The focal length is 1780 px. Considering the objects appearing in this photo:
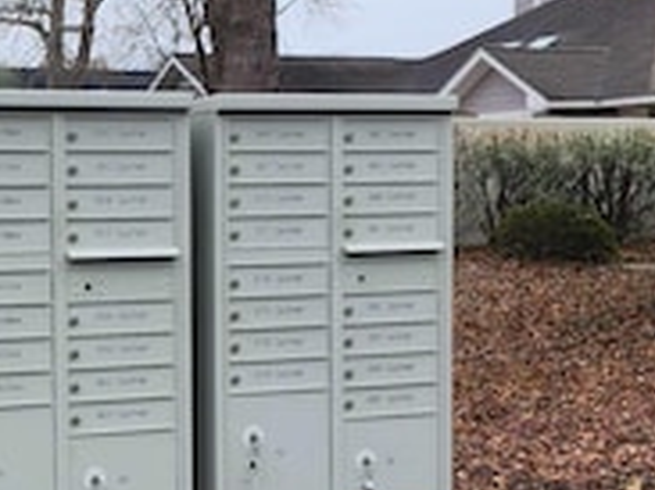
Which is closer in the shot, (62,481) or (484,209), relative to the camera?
(62,481)

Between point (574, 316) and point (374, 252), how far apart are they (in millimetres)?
9364

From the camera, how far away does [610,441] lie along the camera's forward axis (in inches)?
331

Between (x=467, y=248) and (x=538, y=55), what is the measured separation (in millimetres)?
14968

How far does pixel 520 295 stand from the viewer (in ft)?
52.9

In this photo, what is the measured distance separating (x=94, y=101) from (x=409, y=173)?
100cm

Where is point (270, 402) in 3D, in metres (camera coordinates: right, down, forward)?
(-0.15, 0.42, 4.81)

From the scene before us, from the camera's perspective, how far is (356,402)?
4.98 m

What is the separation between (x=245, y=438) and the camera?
477cm

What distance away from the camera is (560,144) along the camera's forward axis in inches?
903

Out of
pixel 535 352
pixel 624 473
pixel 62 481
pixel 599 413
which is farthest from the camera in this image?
pixel 535 352

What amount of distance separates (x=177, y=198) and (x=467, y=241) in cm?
1807

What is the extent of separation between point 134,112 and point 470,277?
44.9ft

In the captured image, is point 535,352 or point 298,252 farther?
point 535,352

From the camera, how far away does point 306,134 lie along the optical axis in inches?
190

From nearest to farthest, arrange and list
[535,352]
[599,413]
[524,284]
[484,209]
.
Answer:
[599,413]
[535,352]
[524,284]
[484,209]

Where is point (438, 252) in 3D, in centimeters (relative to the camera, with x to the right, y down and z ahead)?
(30, 2, 506)

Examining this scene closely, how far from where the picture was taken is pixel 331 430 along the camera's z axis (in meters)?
4.92

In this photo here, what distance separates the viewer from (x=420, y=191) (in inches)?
198

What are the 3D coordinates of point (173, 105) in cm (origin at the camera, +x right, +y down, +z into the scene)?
(-39, -36, 457)

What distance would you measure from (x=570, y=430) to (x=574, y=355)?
3487mm

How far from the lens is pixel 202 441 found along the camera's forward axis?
479 cm

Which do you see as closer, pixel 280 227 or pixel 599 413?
pixel 280 227
